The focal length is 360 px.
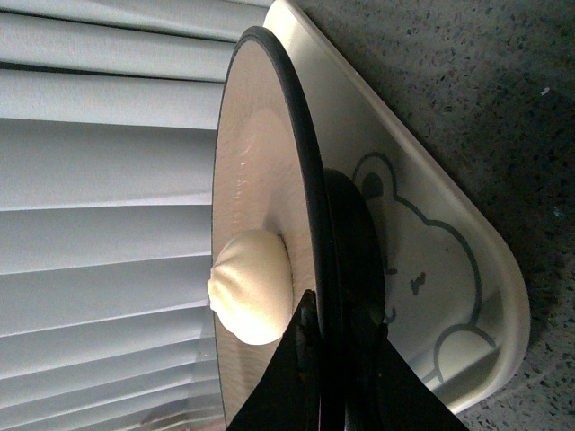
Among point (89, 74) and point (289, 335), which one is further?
point (89, 74)

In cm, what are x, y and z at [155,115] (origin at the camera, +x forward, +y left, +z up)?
(32.1, 11.9, 9.4)

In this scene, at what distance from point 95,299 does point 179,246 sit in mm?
179

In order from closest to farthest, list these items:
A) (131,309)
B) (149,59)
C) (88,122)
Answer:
1. (149,59)
2. (88,122)
3. (131,309)

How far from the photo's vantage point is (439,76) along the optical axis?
0.12 m

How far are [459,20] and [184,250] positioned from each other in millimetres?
438

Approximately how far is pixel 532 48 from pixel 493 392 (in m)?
0.09

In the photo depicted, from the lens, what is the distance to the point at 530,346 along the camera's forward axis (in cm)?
9.8

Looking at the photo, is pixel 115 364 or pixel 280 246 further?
pixel 115 364

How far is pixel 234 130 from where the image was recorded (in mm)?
221

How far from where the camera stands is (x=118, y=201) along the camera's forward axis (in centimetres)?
37.9

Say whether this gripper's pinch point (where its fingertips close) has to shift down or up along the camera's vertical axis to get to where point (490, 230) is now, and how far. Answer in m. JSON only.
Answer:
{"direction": "up", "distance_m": 0.020}

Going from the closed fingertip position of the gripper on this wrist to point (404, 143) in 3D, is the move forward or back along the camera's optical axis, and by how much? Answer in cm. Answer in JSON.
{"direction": "forward", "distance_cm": 2.8}

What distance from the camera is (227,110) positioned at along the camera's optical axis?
0.708ft

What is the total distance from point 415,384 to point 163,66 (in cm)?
30.0

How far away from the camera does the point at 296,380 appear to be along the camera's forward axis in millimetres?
65

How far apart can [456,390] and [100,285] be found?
0.54 m

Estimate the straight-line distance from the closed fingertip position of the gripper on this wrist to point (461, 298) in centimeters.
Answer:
5.0

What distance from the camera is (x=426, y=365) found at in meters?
0.13

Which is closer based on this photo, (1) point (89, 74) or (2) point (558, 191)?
(2) point (558, 191)

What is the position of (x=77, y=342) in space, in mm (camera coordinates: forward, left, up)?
(612, 362, -212)

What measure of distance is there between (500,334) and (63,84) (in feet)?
1.08

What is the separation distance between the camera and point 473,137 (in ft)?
0.36

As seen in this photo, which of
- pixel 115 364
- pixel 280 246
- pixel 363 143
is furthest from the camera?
pixel 115 364

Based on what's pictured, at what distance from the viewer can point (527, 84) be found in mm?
95

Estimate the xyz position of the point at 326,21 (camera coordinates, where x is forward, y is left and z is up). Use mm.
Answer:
(192, -21, 107)

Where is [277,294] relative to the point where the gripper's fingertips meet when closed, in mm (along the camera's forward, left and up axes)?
(70, 13, -13)
